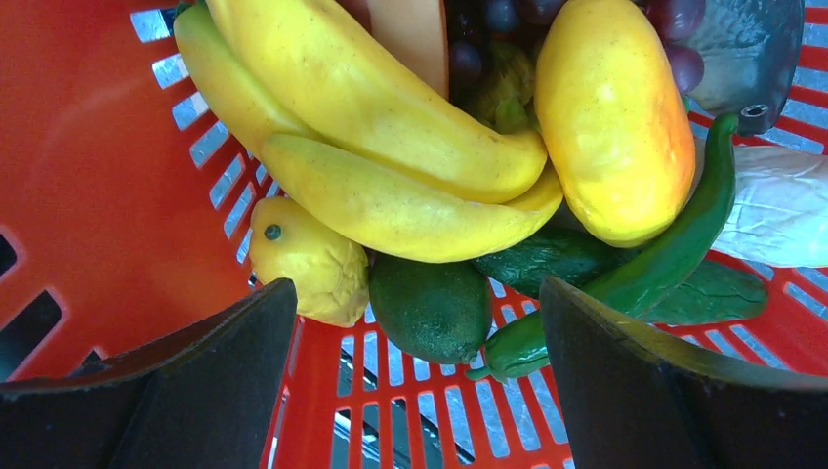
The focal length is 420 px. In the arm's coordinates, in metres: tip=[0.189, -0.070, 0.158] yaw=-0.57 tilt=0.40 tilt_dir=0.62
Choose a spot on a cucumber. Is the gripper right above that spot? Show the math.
Cucumber: at (640, 282)
Spot straight below the gripper: (408, 262)
Gap right in the image: about 0.101 m
Gap up in the image: about -0.019 m
Image right, in the arm's axes = (cos(yaw), sin(yaw)) = (cos(-0.57), sin(-0.57)) = (0.842, -0.540)
Image up, in the arm's axes = (-sin(yaw), cos(yaw)) = (0.540, 0.842)
Move = gap right * image right + gap up * image up = 0.101 * (0.842, -0.540) + (-0.019) * (0.540, 0.842) = (0.075, -0.071) m
New position = tip + move = (0.189, -0.070) + (0.075, -0.071) = (0.264, -0.141) m
Length of the move = sqrt(0.075^2 + (-0.071)^2) = 0.103 m
Lined up (within 0.02 m)? 0.103 >= 0.02, so no
